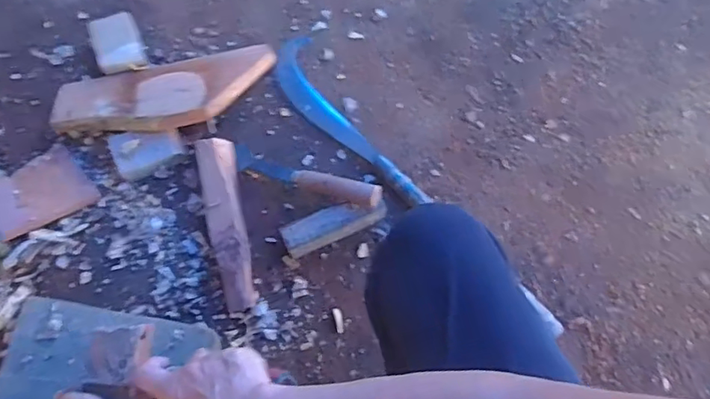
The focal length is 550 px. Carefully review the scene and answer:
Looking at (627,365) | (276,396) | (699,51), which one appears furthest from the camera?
(699,51)

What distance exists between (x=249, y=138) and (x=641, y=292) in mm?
674

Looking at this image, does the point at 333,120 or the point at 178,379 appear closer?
the point at 178,379

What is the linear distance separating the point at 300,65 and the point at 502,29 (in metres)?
0.377

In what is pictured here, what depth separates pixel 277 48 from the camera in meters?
0.977

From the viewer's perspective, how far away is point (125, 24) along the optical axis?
3.151 ft

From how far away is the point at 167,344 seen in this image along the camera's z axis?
0.664 metres

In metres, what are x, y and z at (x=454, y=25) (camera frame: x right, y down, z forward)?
(0.184, -0.321, 1.008)

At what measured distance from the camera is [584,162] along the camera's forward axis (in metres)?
0.906

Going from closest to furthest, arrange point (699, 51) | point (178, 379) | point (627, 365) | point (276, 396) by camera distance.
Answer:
point (276, 396)
point (178, 379)
point (627, 365)
point (699, 51)

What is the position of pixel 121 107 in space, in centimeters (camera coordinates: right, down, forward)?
(-36.4, -14.4, 85.0)

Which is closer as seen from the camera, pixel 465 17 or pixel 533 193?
pixel 533 193

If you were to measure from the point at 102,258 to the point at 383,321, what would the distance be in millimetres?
489

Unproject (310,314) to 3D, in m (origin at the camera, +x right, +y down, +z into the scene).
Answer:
(-0.066, 0.172, 0.812)

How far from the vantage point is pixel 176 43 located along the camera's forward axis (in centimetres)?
96.5

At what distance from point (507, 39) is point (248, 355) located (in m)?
0.773

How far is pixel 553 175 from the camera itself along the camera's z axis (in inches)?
35.36

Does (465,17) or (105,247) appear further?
(465,17)

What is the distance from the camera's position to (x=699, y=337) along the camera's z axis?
2.723ft

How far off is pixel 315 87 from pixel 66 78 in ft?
1.396

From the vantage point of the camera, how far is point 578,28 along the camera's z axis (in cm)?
101.3

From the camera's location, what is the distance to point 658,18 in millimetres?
1025

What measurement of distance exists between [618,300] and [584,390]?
588mm
